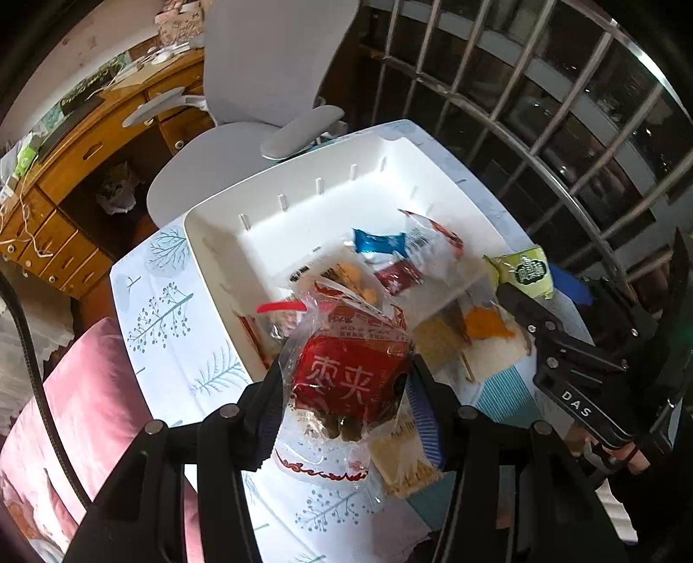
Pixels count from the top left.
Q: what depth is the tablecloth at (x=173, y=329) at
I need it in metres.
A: 0.307
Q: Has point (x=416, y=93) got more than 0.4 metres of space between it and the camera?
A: Yes.
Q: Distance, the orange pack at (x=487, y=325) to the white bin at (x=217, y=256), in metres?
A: 0.346
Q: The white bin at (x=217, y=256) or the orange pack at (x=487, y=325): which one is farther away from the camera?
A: white bin
